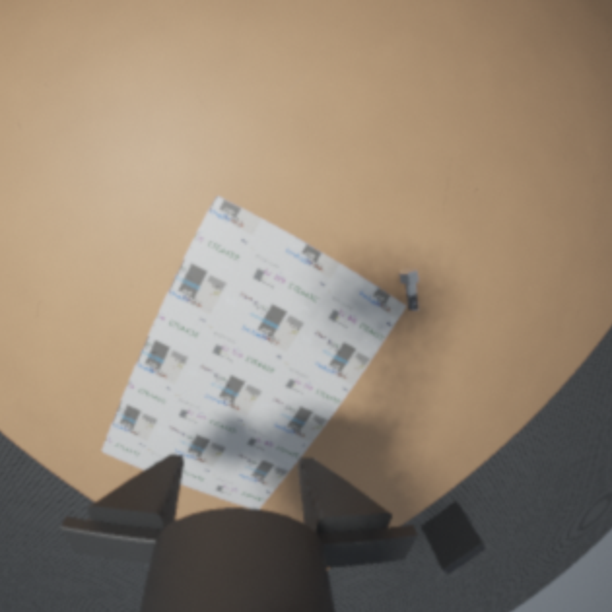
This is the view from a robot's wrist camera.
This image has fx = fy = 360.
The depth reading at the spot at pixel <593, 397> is 59.7 inches.
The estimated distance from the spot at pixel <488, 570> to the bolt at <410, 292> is 109.9 inches.
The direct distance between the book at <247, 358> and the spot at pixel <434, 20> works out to 11.0 inches.
